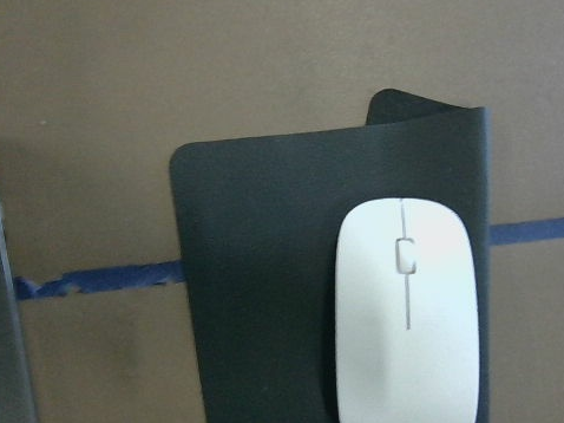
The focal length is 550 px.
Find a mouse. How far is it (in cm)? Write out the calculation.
Position in the image: (407, 319)
Edge pixels: (335, 330), (478, 330)
Size in the image = 478 - 335 = 143 px
Actual size: about 6.0 cm
Distance from the camera = focal length * actual size / size in the image = 550 * 6.0 / 143 = 23.1 cm
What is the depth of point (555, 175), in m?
0.27
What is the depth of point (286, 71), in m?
0.25
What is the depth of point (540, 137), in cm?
26.9
